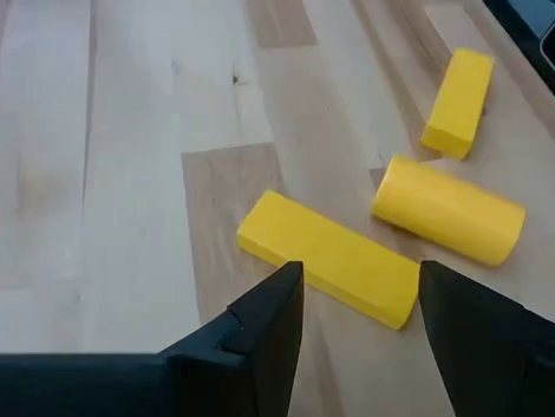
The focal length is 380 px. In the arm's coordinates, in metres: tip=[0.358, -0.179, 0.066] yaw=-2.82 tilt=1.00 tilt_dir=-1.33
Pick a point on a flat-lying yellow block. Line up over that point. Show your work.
Flat-lying yellow block: at (327, 259)
Spot straight below the gripper: (335, 342)
Error right in the picture ~ -0.005 m
Error up in the picture ~ 0.027 m
Picture right, in the arm's axes = (cos(yaw), sin(yaw)) = (cos(-2.82), sin(-2.82)) = (-0.949, -0.316)
Picture up, in the arm's axes = (-sin(yaw), cos(yaw)) = (0.316, -0.949)
Move = error right * picture right + error up * picture up = -0.005 * (-0.949, -0.316) + 0.027 * (0.316, -0.949) = (0.013, -0.024) m
Target = tip + move = (0.358, -0.179) + (0.013, -0.024) = (0.371, -0.203) m
Distance to move = sqrt(0.013**2 + (-0.024)**2) = 0.027 m
Already lined up (within 0.02 m)? 0.027 >= 0.02, so no
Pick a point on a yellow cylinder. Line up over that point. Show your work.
Yellow cylinder: at (450, 210)
Spot straight below the gripper: (335, 342)
Error right in the picture ~ 0.045 m
Error up in the picture ~ 0.045 m
Picture right, in the arm's axes = (cos(yaw), sin(yaw)) = (cos(-2.82), sin(-2.82)) = (-0.949, -0.316)
Picture up, in the arm's axes = (-sin(yaw), cos(yaw)) = (0.316, -0.949)
Move = error right * picture right + error up * picture up = 0.045 * (-0.949, -0.316) + 0.045 * (0.316, -0.949) = (-0.028, -0.057) m
Target = tip + move = (0.358, -0.179) + (-0.028, -0.057) = (0.330, -0.236) m
Distance to move = sqrt((-0.028)**2 + (-0.057)**2) = 0.064 m
Already lined up (within 0.02 m)? 0.064 >= 0.02, so no
